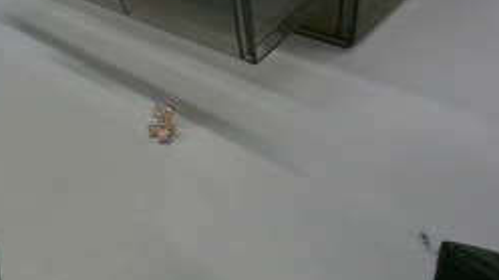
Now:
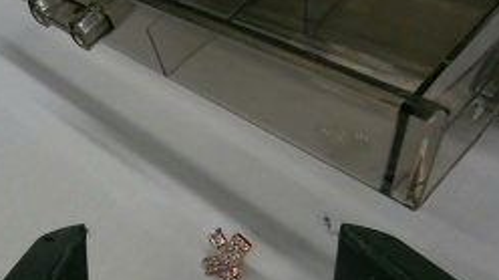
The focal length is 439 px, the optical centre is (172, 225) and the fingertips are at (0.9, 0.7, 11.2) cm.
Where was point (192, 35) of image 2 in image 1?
out of view
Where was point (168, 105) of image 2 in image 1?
[132, 52]
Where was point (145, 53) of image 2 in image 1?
[113, 1]
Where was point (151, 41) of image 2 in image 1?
out of view
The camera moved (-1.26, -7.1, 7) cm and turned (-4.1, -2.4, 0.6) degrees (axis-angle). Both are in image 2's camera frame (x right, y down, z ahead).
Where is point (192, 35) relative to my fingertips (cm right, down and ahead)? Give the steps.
Match in image 1: out of view, so can't triangulate
Depth ≈ 10.2 cm
Right of the camera = (x - centre x) · depth / focal length = (192 - 172) · 10.2 / 439 = 0.5 cm
Down from the camera = (y - centre y) · depth / focal length = (35 - 225) · 10.2 / 439 = -4.4 cm
Offset = (right, down, depth) - fingertips = (0.5, -4.4, 10.2) - (0.9, 0.7, 11.2) = (-0.4, -5.1, -1.0) cm
Would the fingertips close on that exact spot? no
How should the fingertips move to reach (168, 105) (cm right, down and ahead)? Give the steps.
Match in image 1: (132, 52)
Lens distortion: small
With the camera's turn undone = (132, 52) rotated by (4.1, 2.4, -0.6) degrees = (147, 16)
Disparity in y = 16 - 105 = -89 px
Pixels from centre = 16 - 225 = -209 px
Depth = (focal length · move down - pixels from centre · move ahead) / disparity = (439 · (-7.1) - (-209) · 7) / (-89) = (-3116.9 - (-1463)) / (-89) = -1653.9 / (-89) = 18.6 cm
Right of the camera = (x - centre x) · depth / focal length = (168 - 172) · 18.6 / 439 = -0.2 cm
Down from the camera = (y - centre y) · depth / focal length = (105 - 225) · 18.6 / 439 = -5.1 cm
Offset = (right, down, depth) - fingertips = (-0.2, -5.1, 18.6) - (0.9, 0.7, 11.2) = (-1.1, -5.8, 7.4) cm
Would the fingertips close on that exact spot? no
